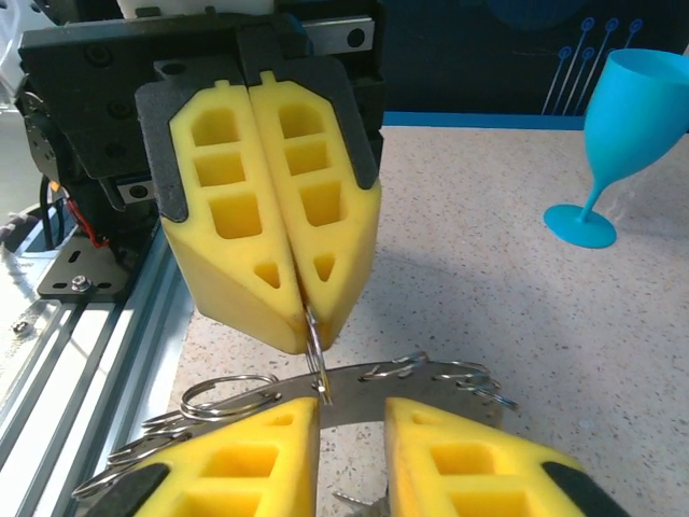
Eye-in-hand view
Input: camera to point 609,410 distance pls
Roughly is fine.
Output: Point 609,410 sits about 29 cm away.
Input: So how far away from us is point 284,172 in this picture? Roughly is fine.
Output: 10 cm or so.
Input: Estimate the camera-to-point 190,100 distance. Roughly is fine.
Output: I'd say 10 cm.
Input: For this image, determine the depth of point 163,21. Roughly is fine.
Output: It's roughly 11 cm from the lens.
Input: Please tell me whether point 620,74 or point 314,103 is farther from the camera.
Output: I think point 620,74.
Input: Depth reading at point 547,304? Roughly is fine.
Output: Approximately 37 cm.
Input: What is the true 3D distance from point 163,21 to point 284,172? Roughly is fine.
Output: The distance is about 6 cm.
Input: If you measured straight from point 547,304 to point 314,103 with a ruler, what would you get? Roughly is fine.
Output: Close to 33 cm.
